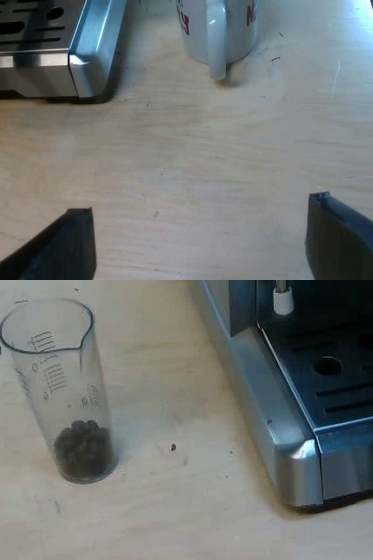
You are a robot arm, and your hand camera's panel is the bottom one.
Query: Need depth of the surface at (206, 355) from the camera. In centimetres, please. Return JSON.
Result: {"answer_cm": 52.9}
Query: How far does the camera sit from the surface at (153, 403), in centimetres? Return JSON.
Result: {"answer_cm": 49.2}
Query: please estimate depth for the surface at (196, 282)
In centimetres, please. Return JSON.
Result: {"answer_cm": 53.9}
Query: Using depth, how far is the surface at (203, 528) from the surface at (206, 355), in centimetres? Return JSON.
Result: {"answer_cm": 17.3}
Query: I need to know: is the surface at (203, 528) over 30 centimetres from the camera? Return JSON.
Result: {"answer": true}
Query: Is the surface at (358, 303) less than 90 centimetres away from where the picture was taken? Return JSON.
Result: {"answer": true}
